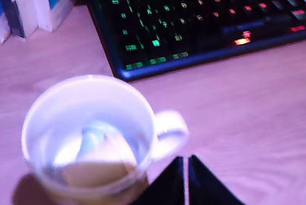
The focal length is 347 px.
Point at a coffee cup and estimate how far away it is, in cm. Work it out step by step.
Location: (46, 114)
Edges: (45, 187), (140, 92)
Size in the image = sqrt((140 - 45)**2 + (187 - 92)**2) = 134 px
Actual size ~ 8.2 cm
Depth = focal length * actual size / size in the image = 347 * 8.2 / 134 = 21.2 cm
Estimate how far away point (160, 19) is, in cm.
33.8
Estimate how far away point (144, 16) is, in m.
0.336
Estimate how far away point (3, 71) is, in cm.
32.2
